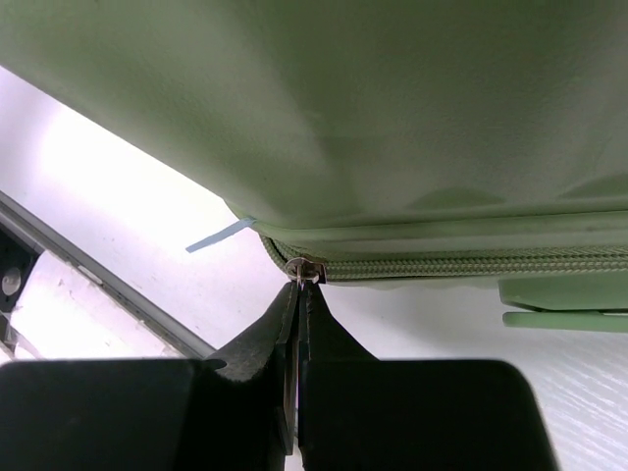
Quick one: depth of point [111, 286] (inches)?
About 13.9in from the camera.
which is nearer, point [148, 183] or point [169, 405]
point [169, 405]
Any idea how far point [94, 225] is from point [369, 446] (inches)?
About 16.3in apart.
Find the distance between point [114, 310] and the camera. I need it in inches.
Around 13.5in.
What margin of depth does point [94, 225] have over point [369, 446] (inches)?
Point [94, 225] sits 13.8in further back.
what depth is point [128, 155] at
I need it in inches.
Looks like 14.8in.
